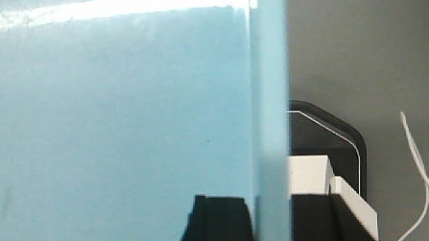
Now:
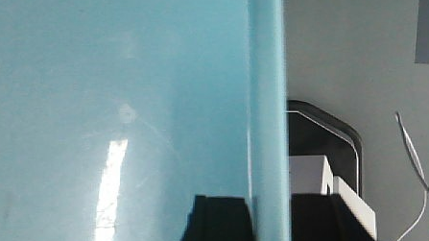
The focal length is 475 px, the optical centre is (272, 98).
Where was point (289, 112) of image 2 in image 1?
[291, 112]
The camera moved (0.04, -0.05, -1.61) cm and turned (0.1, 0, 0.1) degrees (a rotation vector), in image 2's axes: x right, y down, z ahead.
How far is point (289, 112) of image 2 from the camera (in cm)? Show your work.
Same point in image 1: (291, 112)
Lens distortion: small
Corrected for the turn = (291, 112) rotated by (-0.1, 0, -0.1) degrees = (291, 113)
Disparity in x = 291 − 289 = 2 px, too small to triangulate
Depth by eye ≈ 101.5 cm
